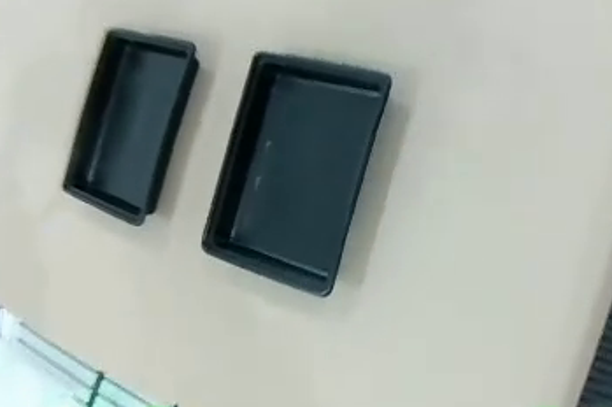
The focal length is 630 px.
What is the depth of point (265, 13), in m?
0.575
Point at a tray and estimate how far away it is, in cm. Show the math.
Location: (309, 114)
Edge pixels: (263, 275), (324, 64)
Apparent size = √((324 − 263)² + (275 − 64)²) = 220 px
Actual size ≈ 18.7 cm
Distance from the camera = focal length × actual size / apparent size = 630 × 18.7 / 220 = 53.5 cm
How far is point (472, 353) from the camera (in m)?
0.483
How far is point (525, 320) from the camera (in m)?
0.464
